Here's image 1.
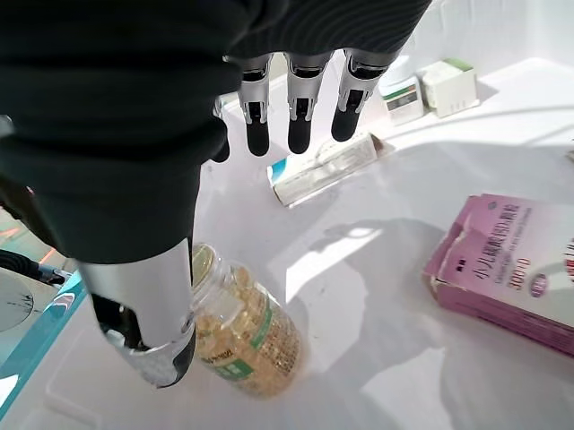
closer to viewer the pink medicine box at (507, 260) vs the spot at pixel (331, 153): the pink medicine box at (507, 260)
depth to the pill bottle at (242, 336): 14.4 cm
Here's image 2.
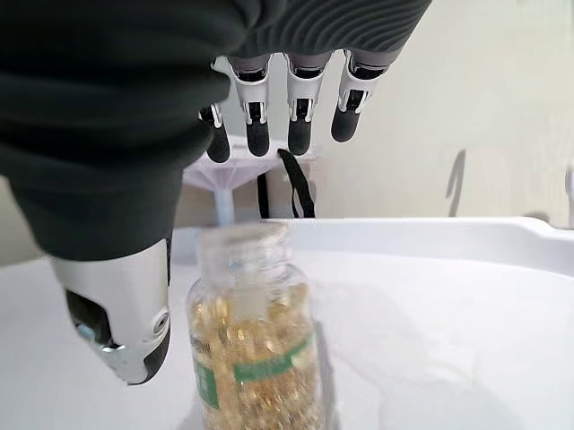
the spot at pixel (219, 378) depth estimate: 10.9 cm
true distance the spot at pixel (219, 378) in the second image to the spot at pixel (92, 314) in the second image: 6.6 cm
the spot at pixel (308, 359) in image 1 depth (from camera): 17.8 cm
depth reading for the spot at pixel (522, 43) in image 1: 30.6 cm
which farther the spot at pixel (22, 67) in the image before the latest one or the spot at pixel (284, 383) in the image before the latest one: the spot at pixel (284, 383) in the image before the latest one
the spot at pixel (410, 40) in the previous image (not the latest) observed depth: 32.4 cm
